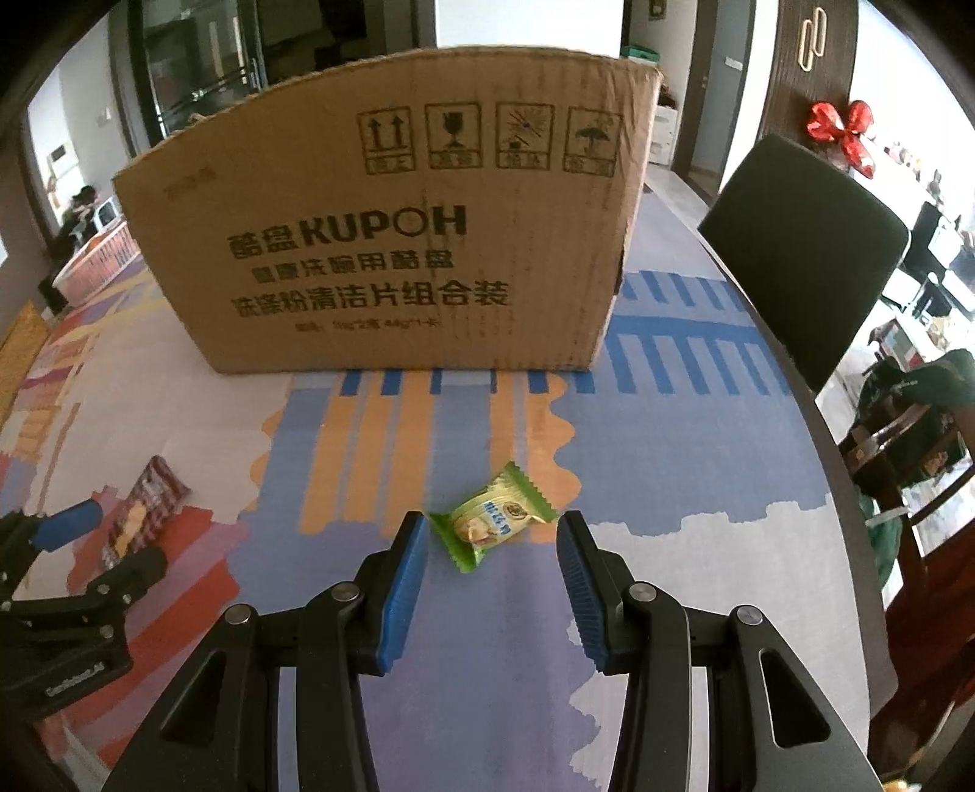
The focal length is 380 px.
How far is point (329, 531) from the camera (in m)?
0.14
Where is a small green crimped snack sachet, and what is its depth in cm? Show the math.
Location: (509, 504)
Opposite edges: (445, 545), (536, 488)
Size in the image = √((536 - 445)² + (545 - 488)²) = 107 px
Physical size ≈ 4.2 cm
Depth = focal length × physical size / size in the image = 380 × 4.2 / 107 = 14.9 cm
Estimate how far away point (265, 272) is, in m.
0.13
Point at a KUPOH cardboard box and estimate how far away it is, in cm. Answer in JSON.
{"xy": [425, 207], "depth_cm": 11.2}
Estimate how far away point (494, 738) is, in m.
0.10
